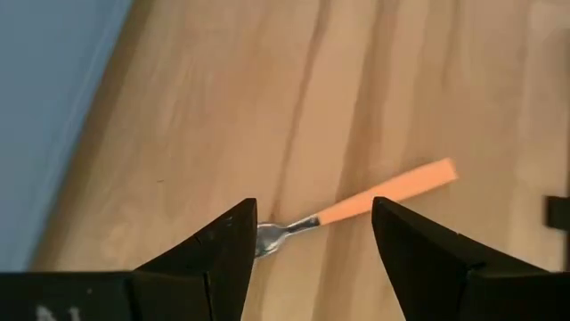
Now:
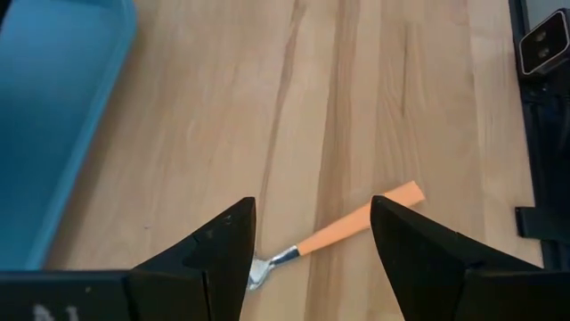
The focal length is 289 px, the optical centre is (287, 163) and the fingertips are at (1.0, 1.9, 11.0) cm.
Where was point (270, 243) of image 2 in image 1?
[289, 211]
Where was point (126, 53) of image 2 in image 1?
out of view
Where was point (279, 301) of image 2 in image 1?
[293, 269]
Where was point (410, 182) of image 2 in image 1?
[443, 159]
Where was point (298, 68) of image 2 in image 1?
[334, 22]
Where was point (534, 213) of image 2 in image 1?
[566, 204]
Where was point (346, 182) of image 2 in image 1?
[375, 154]
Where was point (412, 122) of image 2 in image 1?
[453, 95]
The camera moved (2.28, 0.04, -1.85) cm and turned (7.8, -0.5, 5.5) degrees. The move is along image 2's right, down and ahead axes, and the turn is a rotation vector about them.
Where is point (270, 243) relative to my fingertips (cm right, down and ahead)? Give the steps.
Same point in image 1: (289, 211)
Lens distortion: small
With the camera's turn undone = (289, 211) rotated by (-7.8, 0.5, -5.5) degrees = (298, 252)
Parallax in x = 298 - 270 = 28 px
Pixels from centre = 298 - 287 = 11 px
Depth = (focal length × move right - pixels from centre × move ahead) / parallax = (289 × 2.28 - 11 × (-1.85)) / 28 = (658.92 - (-20.35)) / 28 = 679.27 / 28 = 24.3 cm
Right of the camera = (x - centre x) × depth / focal length = (270 - 287) × 24.3 / 289 = -1.4 cm
Down from the camera = (y - centre y) × depth / focal length = (243 - 163) × 24.3 / 289 = 6.7 cm
From the fingertips = (right, down, depth) - fingertips = (-1.4, 6.7, 24.3) - (1.0, 1.9, 11.0) = (-2.4, 4.8, 13.3) cm
Would the fingertips close on that exact spot? no
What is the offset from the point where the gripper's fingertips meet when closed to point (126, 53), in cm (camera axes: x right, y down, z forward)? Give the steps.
Same point in image 1: out of view, so can't triangulate
Depth by eye ≈ 27.4 cm
Right of the camera ≈ -15.5 cm
Down from the camera ≈ -10.5 cm
From the fingertips = (right, down, depth) - fingertips = (-15.5, -10.5, 27.4) - (1.0, 1.9, 11.0) = (-16.5, -12.4, 16.4) cm
Would the fingertips close on that exact spot? no
